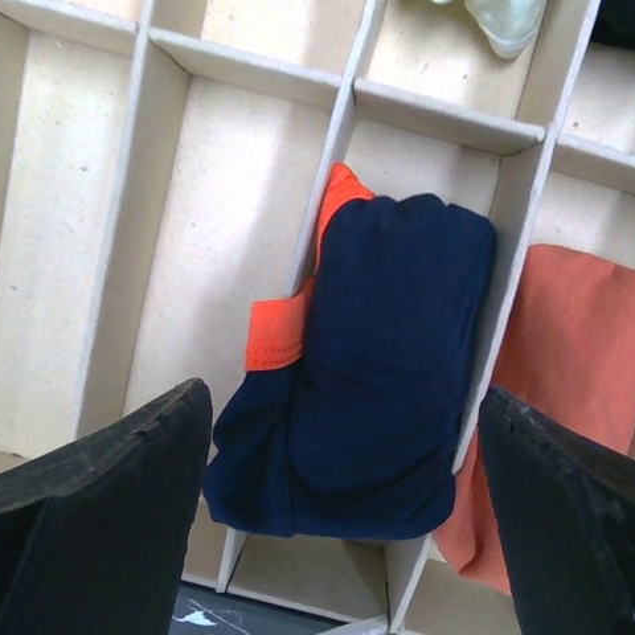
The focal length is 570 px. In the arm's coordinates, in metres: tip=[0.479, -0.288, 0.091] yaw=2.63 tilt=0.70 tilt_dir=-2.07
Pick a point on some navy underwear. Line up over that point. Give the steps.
Navy underwear: at (384, 357)
Going straight down, the gripper lands at: (344, 374)
Offset right in the image: about 0.012 m
Offset up in the image: about 0.005 m
Image right, in the arm's axes = (cos(yaw), sin(yaw)) = (cos(2.63), sin(2.63)) = (-0.872, 0.490)
Image up, in the arm's axes = (-sin(yaw), cos(yaw)) = (-0.490, -0.872)
Move = offset right * image right + offset up * image up = 0.012 * (-0.872, 0.490) + 0.005 * (-0.490, -0.872) = (-0.013, 0.002) m
Goal = tip + move = (0.479, -0.288) + (-0.013, 0.002) = (0.466, -0.286) m
Distance to move = sqrt((-0.013)^2 + 0.002^2) = 0.013 m
Lined up already (within 0.02 m)? 0.013 < 0.02, so yes
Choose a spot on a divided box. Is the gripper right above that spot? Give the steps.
Divided box: at (53, 265)
Going straight down, the gripper lands at: (344, 374)
Offset right in the image: about -0.110 m
Offset up in the image: about 0.028 m
Image right, in the arm's axes = (cos(yaw), sin(yaw)) = (cos(2.63), sin(2.63)) = (-0.872, 0.490)
Image up, in the arm's axes = (-sin(yaw), cos(yaw)) = (-0.490, -0.872)
Move = offset right * image right + offset up * image up = -0.110 * (-0.872, 0.490) + 0.028 * (-0.490, -0.872) = (0.082, -0.078) m
Goal = tip + move = (0.479, -0.288) + (0.082, -0.078) = (0.561, -0.366) m
Distance to move = sqrt(0.082^2 + (-0.078)^2) = 0.113 m
Lined up (within 0.02 m)? 0.113 >= 0.02, so no
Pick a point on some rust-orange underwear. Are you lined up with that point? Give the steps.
Rust-orange underwear: at (576, 344)
Going straight down, the gripper lands at: (344, 374)
Offset right in the image: about 0.066 m
Offset up in the image: about 0.009 m
Image right, in the arm's axes = (cos(yaw), sin(yaw)) = (cos(2.63), sin(2.63)) = (-0.872, 0.490)
Image up, in the arm's axes = (-sin(yaw), cos(yaw)) = (-0.490, -0.872)
Move = offset right * image right + offset up * image up = 0.066 * (-0.872, 0.490) + 0.009 * (-0.490, -0.872) = (-0.062, 0.024) m
Goal = tip + move = (0.479, -0.288) + (-0.062, 0.024) = (0.417, -0.264) m
Distance to move = sqrt((-0.062)^2 + 0.024^2) = 0.066 m
Lined up (within 0.02 m)? 0.066 >= 0.02, so no
